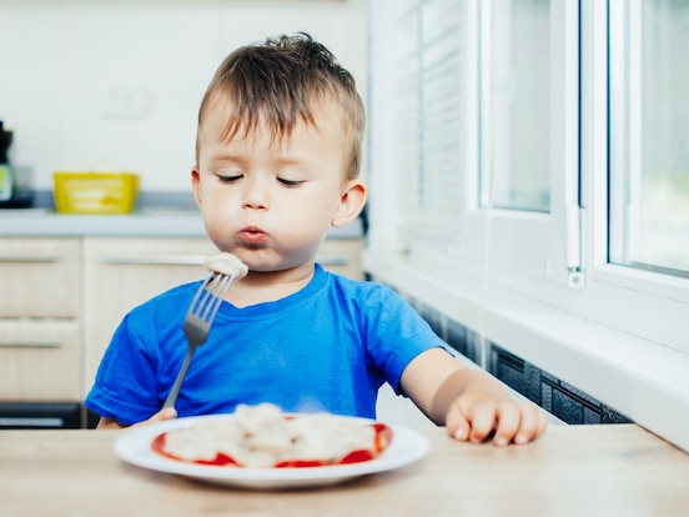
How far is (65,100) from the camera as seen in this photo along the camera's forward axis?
353cm

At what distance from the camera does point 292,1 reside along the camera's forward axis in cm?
357

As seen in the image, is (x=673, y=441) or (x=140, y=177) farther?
(x=140, y=177)

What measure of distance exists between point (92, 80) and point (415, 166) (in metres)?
1.53

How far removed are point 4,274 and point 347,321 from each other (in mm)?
1976

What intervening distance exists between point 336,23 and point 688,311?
2667 mm

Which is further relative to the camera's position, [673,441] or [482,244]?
[482,244]

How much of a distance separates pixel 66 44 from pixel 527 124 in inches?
86.4

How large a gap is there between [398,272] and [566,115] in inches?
36.0

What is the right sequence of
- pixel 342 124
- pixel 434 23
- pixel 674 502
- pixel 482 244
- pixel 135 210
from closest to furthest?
pixel 674 502 < pixel 342 124 < pixel 482 244 < pixel 434 23 < pixel 135 210

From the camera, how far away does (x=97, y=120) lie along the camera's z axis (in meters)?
3.53

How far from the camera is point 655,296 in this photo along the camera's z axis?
3.85 ft

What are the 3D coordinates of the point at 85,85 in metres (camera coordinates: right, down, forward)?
(-0.94, -0.63, 3.53)

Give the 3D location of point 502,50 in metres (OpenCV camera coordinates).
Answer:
(0.33, -0.43, 2.01)

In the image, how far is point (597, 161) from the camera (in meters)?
1.38

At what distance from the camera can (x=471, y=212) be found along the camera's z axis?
6.52 ft

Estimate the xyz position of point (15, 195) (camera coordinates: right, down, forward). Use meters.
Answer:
(-1.16, -0.22, 3.42)

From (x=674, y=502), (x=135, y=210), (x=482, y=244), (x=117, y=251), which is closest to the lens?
(x=674, y=502)

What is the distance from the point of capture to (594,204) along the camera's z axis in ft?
4.54

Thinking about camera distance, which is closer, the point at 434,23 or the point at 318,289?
the point at 318,289

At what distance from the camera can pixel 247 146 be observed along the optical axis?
1.10m

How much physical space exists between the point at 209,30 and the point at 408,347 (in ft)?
8.73

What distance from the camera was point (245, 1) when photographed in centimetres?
353
